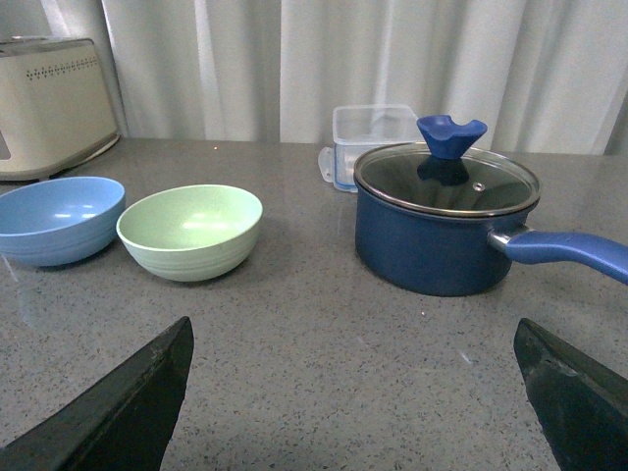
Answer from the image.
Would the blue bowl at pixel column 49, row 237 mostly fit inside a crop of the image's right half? no
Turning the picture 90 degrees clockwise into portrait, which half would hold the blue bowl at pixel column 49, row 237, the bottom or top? top
